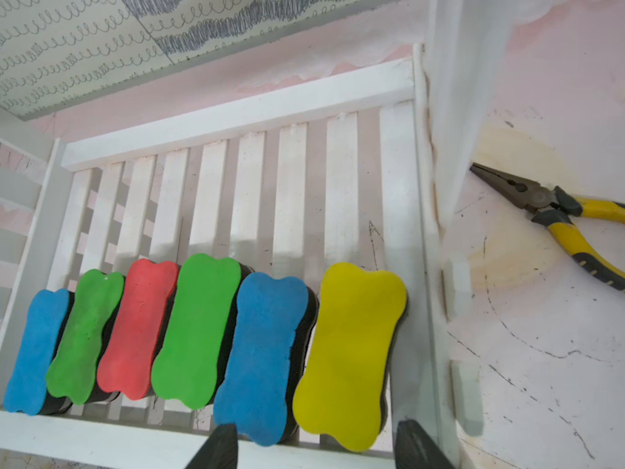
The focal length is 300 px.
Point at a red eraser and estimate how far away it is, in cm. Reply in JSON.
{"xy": [151, 279], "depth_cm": 17.4}
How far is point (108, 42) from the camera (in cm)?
45.7
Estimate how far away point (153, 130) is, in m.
0.22
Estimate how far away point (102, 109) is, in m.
0.49
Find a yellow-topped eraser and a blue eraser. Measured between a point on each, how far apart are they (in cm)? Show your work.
Yellow-topped eraser: pixel (337, 396), depth ~ 12.8 cm
Blue eraser: pixel (277, 306), depth ~ 14.7 cm
Gap across the image ~ 4.3 cm
Depth gap = 14.7 - 12.8 = 1.9 cm
Total distance = sqrt(gap across the image**2 + depth gap**2) = sqrt(4.3**2 + 1.9**2) = 4.7 cm
